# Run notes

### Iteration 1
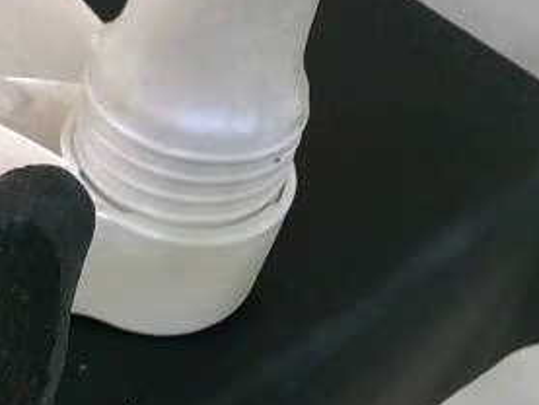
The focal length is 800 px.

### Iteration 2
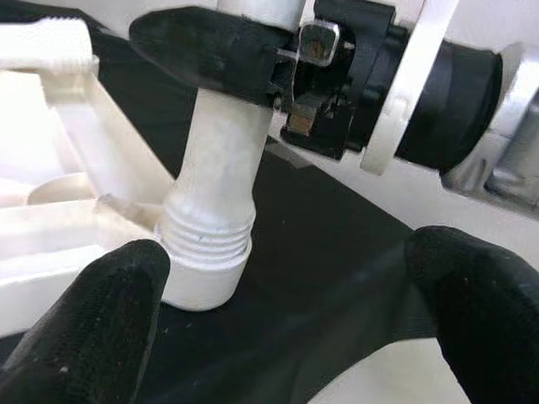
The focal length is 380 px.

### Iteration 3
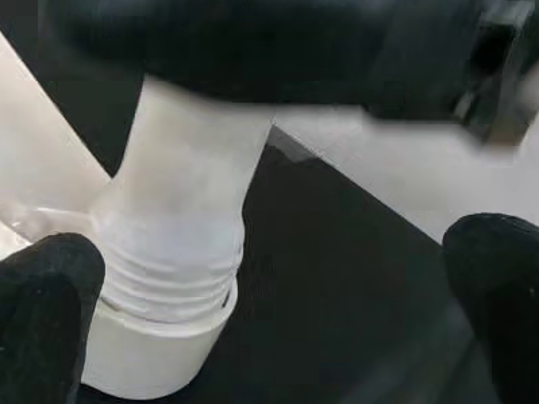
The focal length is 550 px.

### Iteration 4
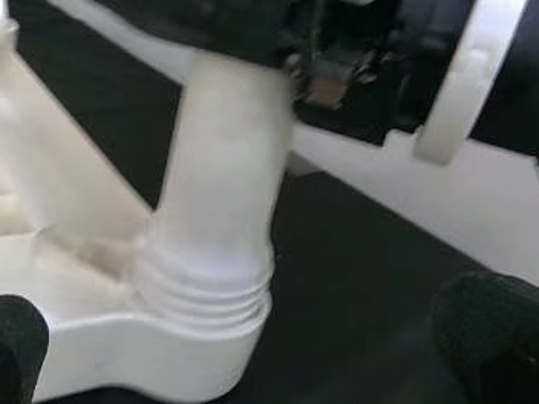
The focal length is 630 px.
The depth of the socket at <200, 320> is twenty-four centimetres.
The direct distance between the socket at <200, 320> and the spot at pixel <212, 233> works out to four centimetres.
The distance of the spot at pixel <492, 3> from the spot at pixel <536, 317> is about seven centimetres.
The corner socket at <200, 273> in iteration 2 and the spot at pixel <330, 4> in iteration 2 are seventeen centimetres apart.
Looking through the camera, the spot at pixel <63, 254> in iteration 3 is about nine centimetres away.
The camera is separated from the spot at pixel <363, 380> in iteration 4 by thirty-one centimetres.
